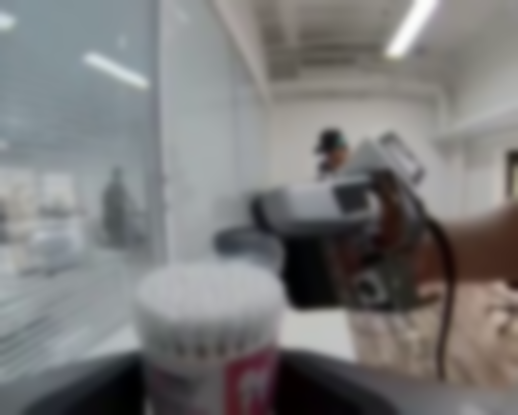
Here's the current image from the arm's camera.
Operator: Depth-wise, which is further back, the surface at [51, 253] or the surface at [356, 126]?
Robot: The surface at [356, 126] is deeper.
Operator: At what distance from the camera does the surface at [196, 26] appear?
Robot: 1.037 meters from the camera.
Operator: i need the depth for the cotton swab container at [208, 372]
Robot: Somewhere near 0.053 meters.
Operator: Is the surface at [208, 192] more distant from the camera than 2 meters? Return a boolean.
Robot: False
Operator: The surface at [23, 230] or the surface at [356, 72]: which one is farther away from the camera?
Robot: The surface at [356, 72] sits farther back.
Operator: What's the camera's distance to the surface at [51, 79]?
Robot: I'd estimate 0.347 meters.
